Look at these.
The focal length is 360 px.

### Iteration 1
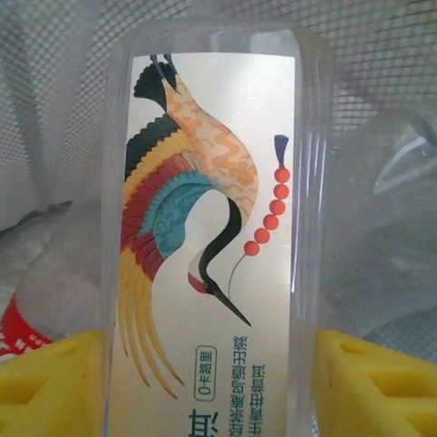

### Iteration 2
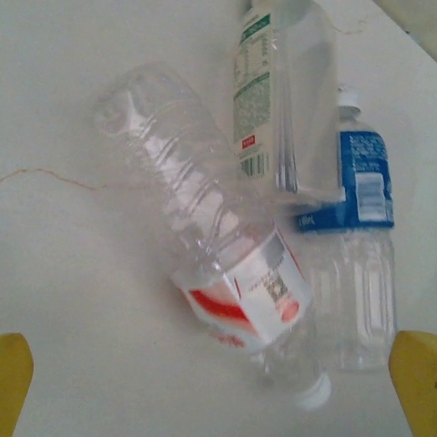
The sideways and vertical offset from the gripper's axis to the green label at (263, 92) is 3.5 cm to the right and 4.6 cm up.
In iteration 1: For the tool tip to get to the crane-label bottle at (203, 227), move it 0.2 cm to the left, 3.5 cm up and 0.3 cm forward.
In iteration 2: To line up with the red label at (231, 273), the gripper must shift right.
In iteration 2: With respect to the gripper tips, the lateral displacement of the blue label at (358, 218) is 10.2 cm to the right.
